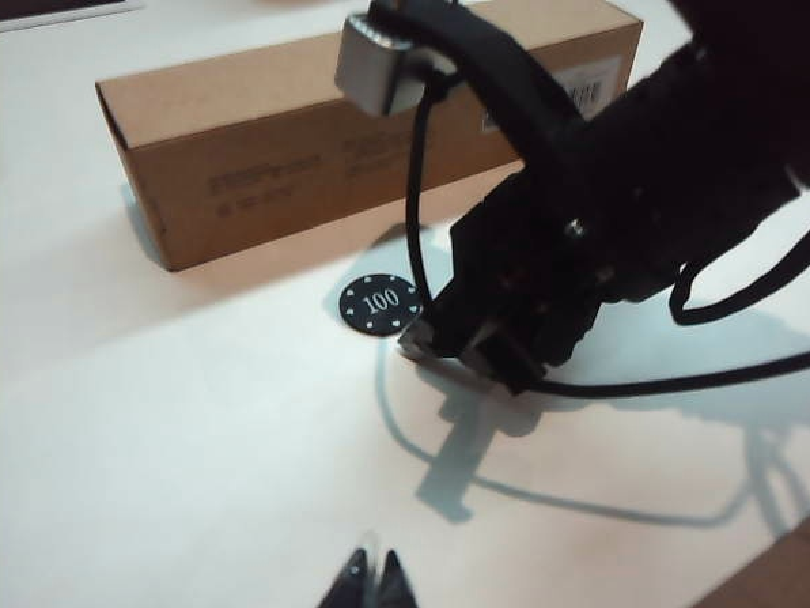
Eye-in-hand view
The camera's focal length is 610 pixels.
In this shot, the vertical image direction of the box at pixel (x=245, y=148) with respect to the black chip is up.
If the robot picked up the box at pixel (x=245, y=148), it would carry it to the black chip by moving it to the right in the frame.
